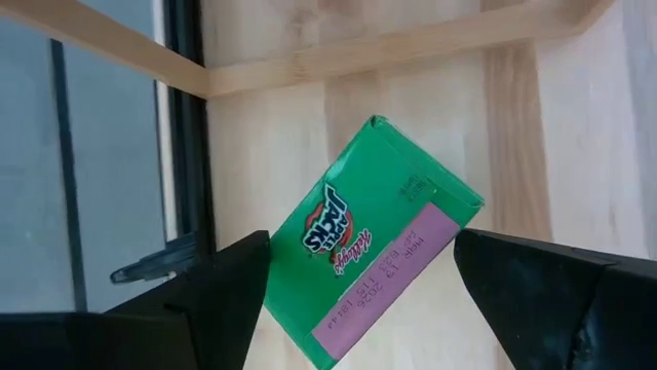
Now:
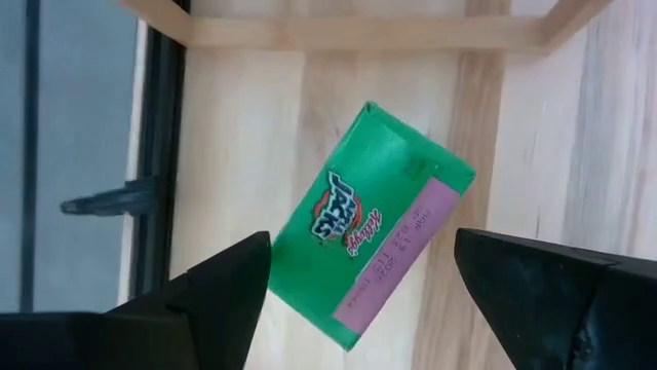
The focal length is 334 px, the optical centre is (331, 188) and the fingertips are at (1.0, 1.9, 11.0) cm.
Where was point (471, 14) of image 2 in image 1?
[488, 9]
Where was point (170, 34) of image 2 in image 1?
[188, 89]
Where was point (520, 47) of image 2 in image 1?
[549, 32]
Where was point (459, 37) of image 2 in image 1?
[477, 35]
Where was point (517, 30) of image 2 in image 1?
[543, 13]
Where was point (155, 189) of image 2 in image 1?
[196, 244]
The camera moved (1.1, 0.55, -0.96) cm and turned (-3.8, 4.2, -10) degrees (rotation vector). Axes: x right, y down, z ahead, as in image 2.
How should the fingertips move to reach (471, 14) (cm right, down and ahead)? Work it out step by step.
Match in image 1: (488, 9)
Lens distortion: small
Without the rotation = (488, 9) rotated by (3.8, -4.2, 10) degrees = (494, 15)
Shift in x = 494 − 471 = 23 px
Pixels from centre = 494 − 331 = 163 px
Depth = (focal length × move right − pixels from centre × move ahead) ÷ shift = (334 × 1.1 − 163 × (-0.96)) ÷ 23 = (367.4 − (-156.48)) ÷ 23 = 523.88 ÷ 23 = 22.8 cm
Right of the camera ≈ 9.7 cm
Down from the camera ≈ -12.1 cm
Offset = (right, down, depth) − fingertips = (9.7, -12.1, 22.8) − (1.0, 1.9, 11.0) = (8.7, -14.0, 11.8) cm
Would the fingertips close on that exact spot? no
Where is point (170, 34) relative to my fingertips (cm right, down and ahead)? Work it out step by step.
Match in image 1: (188, 89)
Lens distortion: small
Without the rotation = (188, 89) rotated by (3.8, -4.2, 10) degrees = (177, 33)
Shift in x = 177 − 170 = 7 px, too small to triangulate
Depth by eye ≈ 24.9 cm
Right of the camera ≈ -12.1 cm
Down from the camera ≈ -11.6 cm
Offset = (right, down, depth) − fingertips = (-12.1, -11.6, 24.9) − (1.0, 1.9, 11.0) = (-13.1, -13.5, 13.9) cm
Would the fingertips close on that exact spot? no
